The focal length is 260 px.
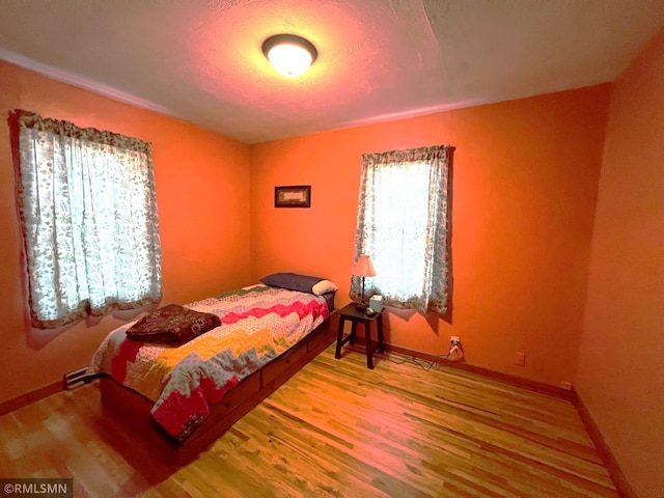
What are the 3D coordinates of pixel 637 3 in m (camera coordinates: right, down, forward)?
(1.42, -1.14, 1.19)

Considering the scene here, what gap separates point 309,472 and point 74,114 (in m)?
3.07

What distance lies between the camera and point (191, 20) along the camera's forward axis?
1.36 m

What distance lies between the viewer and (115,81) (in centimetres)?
201

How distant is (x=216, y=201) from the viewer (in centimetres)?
324

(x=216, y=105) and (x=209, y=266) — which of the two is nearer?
(x=216, y=105)

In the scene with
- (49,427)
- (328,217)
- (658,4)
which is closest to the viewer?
(658,4)

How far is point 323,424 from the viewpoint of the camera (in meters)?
1.81

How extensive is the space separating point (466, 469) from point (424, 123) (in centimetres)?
270

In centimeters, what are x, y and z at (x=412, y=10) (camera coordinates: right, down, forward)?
(40, -118, 127)

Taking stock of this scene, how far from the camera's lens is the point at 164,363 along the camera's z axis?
5.12ft

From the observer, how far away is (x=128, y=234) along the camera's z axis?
7.68 ft

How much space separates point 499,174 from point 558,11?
1.17 metres

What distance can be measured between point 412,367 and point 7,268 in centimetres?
334

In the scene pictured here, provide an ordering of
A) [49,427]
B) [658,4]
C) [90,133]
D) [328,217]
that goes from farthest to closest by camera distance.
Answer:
[328,217] > [90,133] > [49,427] > [658,4]

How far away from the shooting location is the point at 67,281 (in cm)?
200

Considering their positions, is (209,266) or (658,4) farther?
(209,266)

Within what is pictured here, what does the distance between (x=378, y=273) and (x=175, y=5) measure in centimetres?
247

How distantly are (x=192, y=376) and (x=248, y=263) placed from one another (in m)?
2.38

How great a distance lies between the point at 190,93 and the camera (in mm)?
2182

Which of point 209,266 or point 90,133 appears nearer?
point 90,133

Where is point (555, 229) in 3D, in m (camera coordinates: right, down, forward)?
(1.82, -0.16, 2.09)

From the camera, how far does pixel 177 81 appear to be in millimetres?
1983
